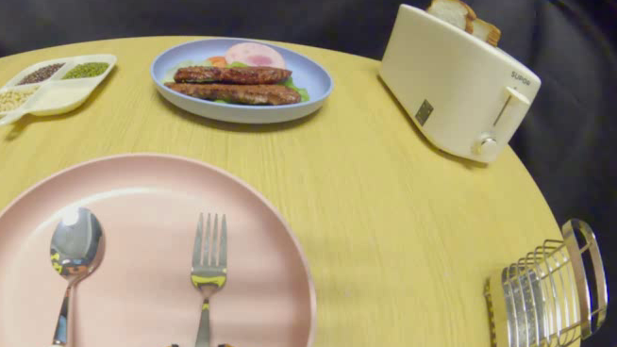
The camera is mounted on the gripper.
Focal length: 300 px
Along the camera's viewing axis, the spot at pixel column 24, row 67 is 11.8 in out.
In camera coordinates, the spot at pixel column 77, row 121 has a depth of 9.1 in.
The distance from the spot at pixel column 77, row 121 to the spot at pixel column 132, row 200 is 5.9 in.
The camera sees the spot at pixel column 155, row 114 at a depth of 10.4 in.
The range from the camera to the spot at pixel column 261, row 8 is 20.9 in.
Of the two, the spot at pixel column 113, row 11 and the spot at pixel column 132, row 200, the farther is the spot at pixel column 113, row 11.
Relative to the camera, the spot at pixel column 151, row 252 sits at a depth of 6.0 in.
